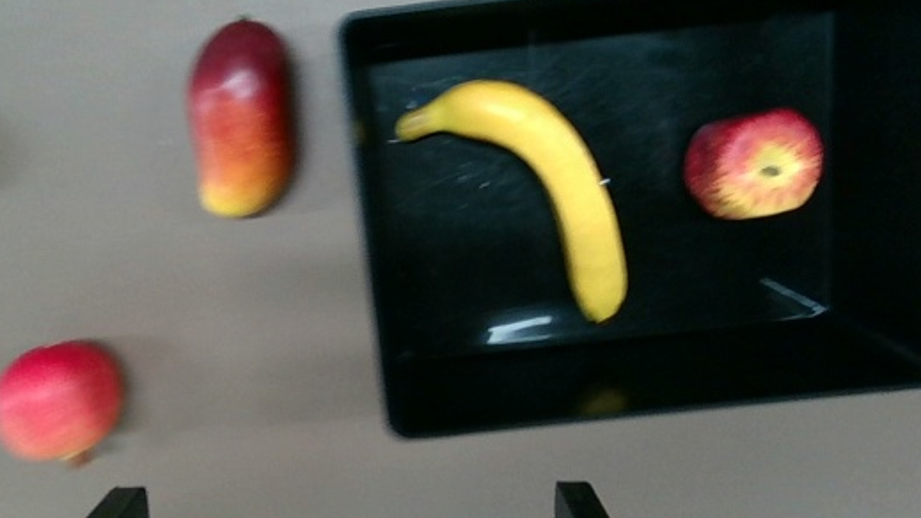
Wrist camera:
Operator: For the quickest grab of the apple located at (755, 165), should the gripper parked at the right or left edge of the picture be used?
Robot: Right
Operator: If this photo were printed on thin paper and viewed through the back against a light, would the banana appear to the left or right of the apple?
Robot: Right
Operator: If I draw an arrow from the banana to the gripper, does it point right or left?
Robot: Left
